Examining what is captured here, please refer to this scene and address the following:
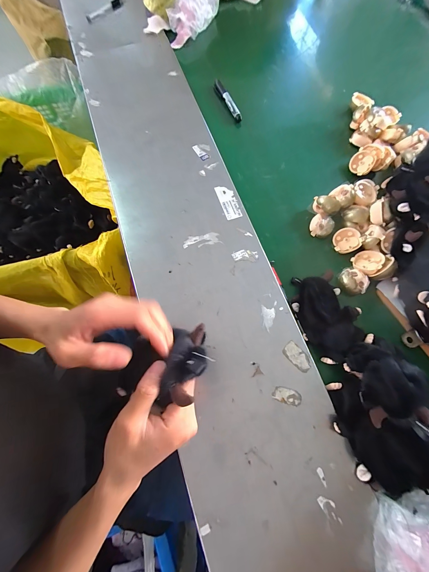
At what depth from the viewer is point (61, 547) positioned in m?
0.243

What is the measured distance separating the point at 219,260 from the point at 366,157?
15.78 inches

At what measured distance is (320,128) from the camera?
55.4cm

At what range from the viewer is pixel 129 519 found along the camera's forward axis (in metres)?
0.395

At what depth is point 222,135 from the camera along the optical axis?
0.533 metres

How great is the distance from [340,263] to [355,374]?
0.201 m

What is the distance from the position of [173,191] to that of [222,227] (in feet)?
0.420

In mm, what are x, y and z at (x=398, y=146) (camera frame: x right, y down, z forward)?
(411, -312, 512)

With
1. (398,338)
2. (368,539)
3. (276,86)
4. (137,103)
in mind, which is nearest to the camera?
(368,539)

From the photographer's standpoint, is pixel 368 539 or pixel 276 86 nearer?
pixel 368 539

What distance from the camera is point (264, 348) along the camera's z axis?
372mm

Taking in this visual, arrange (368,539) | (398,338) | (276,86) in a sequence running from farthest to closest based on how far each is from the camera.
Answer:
(276,86), (398,338), (368,539)

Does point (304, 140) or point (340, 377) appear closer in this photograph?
point (340, 377)

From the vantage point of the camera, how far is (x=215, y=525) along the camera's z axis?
0.998 ft

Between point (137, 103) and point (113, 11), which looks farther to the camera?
point (113, 11)

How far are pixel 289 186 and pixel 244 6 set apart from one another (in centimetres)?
66.9

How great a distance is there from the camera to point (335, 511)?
30.9 cm

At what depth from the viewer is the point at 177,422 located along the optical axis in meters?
0.215

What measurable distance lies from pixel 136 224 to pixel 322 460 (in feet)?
1.587

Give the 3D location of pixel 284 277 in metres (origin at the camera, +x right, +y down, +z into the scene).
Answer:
(0.135, -0.017, 0.443)

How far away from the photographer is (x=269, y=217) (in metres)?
0.487

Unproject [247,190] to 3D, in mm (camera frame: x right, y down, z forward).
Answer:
(73, -211, 507)

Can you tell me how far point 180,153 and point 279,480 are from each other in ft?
1.984
